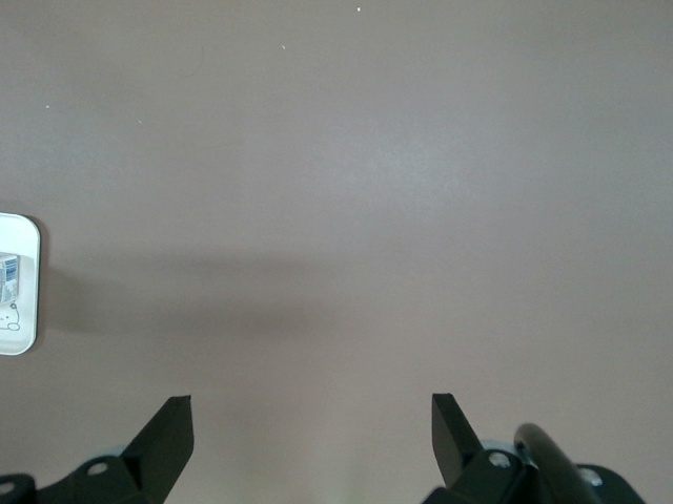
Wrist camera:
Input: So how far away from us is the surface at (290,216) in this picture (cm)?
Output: 62.1 centimeters from the camera.
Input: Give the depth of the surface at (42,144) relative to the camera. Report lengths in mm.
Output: Roughly 601 millimeters.
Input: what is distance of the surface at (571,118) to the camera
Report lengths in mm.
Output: The surface at (571,118) sits about 610 millimeters away.
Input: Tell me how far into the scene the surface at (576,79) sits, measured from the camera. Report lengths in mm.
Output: Around 602 millimeters.
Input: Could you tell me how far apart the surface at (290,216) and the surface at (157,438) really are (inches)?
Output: Somewhere around 20.2 inches.
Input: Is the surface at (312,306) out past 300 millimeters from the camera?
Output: yes
